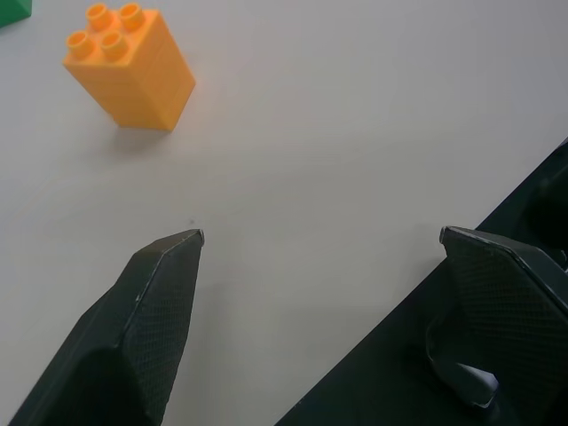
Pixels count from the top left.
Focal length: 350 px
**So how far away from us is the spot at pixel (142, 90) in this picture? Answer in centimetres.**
13.5 centimetres

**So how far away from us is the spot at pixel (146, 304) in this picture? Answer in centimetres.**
6.3 centimetres

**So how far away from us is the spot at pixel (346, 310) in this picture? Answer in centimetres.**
10.2 centimetres

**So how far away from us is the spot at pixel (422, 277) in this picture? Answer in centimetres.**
10.3 centimetres

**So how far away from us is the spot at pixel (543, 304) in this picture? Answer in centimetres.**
6.2 centimetres

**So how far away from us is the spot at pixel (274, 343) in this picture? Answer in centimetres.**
9.9 centimetres

